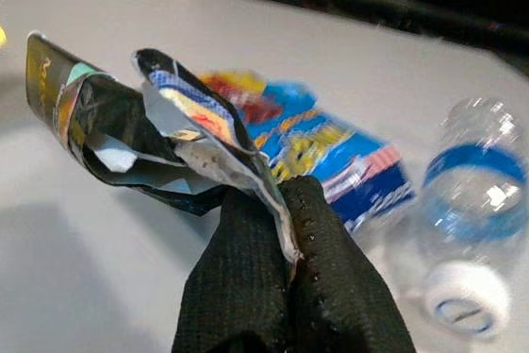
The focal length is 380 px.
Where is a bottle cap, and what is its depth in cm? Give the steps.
Location: (466, 296)
Edge pixels: (425, 291), (509, 306)
Size in pixels = √((509 - 425)² + (306 - 291)²) = 85 px
Actual size ≈ 3.3 cm
Depth = focal length · actual size / size in pixels = 380 · 3.3 / 85 = 14.8 cm
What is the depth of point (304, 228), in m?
0.069
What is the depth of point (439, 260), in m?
0.175
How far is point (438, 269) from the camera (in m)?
0.153
